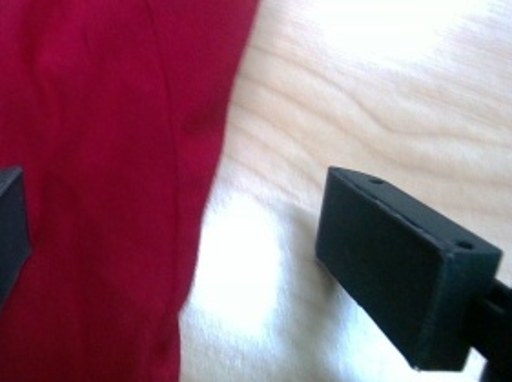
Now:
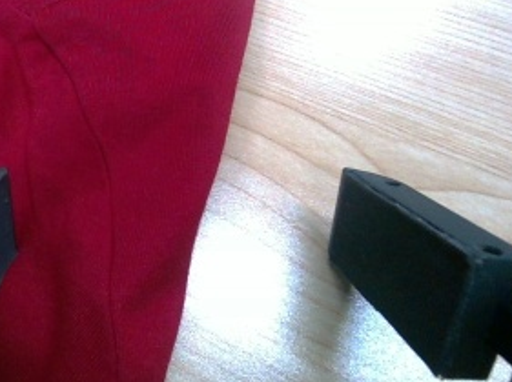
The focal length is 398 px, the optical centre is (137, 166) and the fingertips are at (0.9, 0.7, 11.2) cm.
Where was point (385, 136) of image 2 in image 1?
[382, 89]
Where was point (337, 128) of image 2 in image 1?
[337, 81]
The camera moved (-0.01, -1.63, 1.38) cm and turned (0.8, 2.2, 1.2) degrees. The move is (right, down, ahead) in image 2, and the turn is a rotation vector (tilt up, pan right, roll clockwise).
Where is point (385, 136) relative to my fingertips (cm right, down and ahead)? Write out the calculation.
In image 1: (382, 89)
Lens distortion: small
With the camera's turn undone = (382, 89) rotated by (-0.8, -2.2, -1.2) degrees = (359, 92)
Shift in y = 92 − 136 = -44 px
Pixels from centre = 92 − 166 = -74 px
Depth = (focal length × move down − pixels from centre × move ahead) / shift = (398 × (-1.63) − (-74) × 1.38) / (-44) = (-648.74 − (-102.12)) / (-44) = -546.62 / (-44) = 12.4 cm
Right of the camera = (x − centre x) × depth / focal length = (385 − 137) × 12.4 / 398 = 7.7 cm
Down from the camera = (y − centre y) × depth / focal length = (136 − 166) × 12.4 / 398 = -0.9 cm
From the fingertips = (right, down, depth) − fingertips = (7.7, -0.9, 12.4) − (0.9, 0.7, 11.2) = (6.8, -1.6, 1.2) cm
Between the fingers? no
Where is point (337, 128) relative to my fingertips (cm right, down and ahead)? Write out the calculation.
In image 1: (337, 81)
Lens distortion: small
With the camera's turn undone = (337, 81) rotated by (-0.8, -2.2, -1.2) degrees = (316, 84)
Shift in y = 84 − 128 = -44 px
Pixels from centre = 84 − 166 = -82 px
Depth = (focal length × move down − pixels from centre × move ahead) / shift = (398 × (-1.63) − (-82) × 1.38) / (-44) = (-648.74 − (-113.16)) / (-44) = -535.58 / (-44) = 12.2 cm
Right of the camera = (x − centre x) × depth / focal length = (337 − 137) × 12.2 / 398 = 6.1 cm
Down from the camera = (y − centre y) × depth / focal length = (128 − 166) × 12.2 / 398 = -1.2 cm
From the fingertips = (right, down, depth) − fingertips = (6.1, -1.2, 12.2) − (0.9, 0.7, 11.2) = (5.2, -1.9, 1.0) cm
Between the fingers? no
